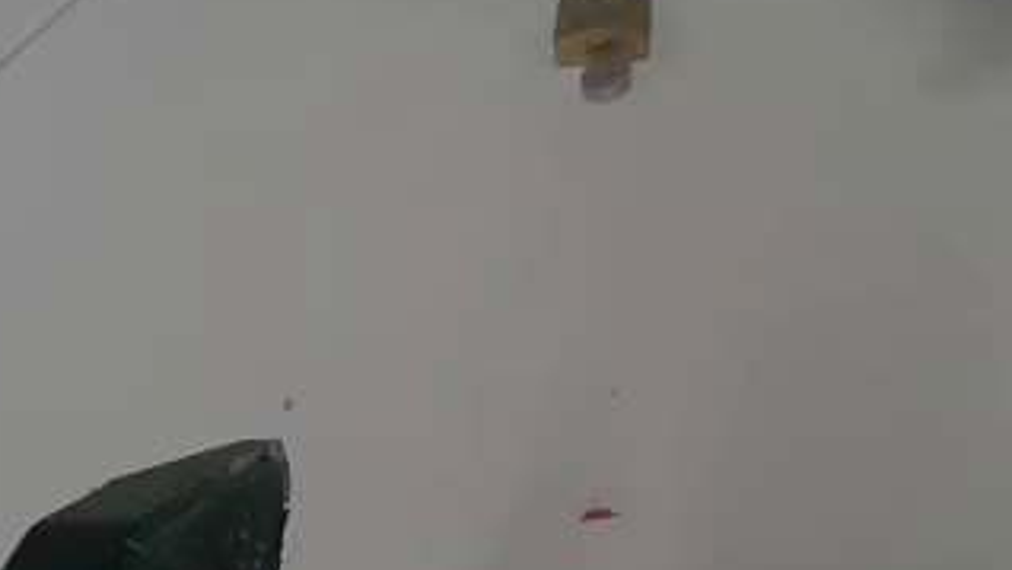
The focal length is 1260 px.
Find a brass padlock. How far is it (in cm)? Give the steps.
Pixel: (606, 1)
Endpoints: (555, 27), (650, 27)
Span in the image = 650 - 555 = 95 px
Physical span: about 2.3 cm
Distance = focal length * physical span / span in the image = 1260 * 2.3 / 95 = 30.5 cm
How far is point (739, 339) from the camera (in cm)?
24.3
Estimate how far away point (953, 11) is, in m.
0.304
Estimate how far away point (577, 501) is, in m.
0.222
